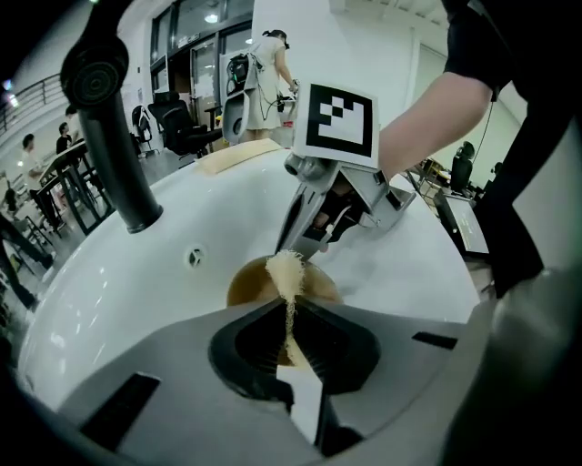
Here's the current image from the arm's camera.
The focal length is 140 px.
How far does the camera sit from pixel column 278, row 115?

I'd say 117.0 cm.

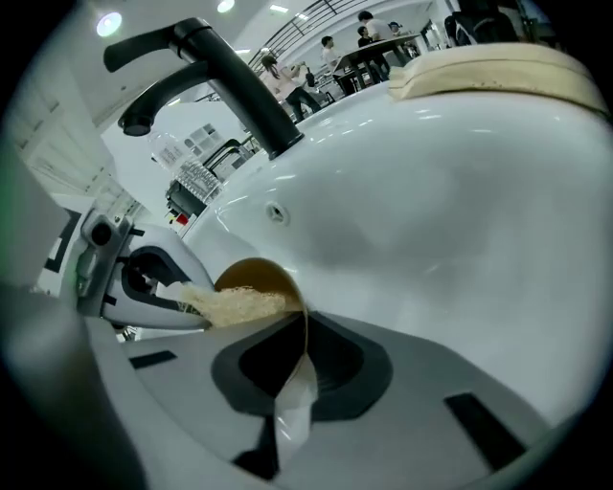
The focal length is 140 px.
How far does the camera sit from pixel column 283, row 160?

I'd say 12.6 cm.

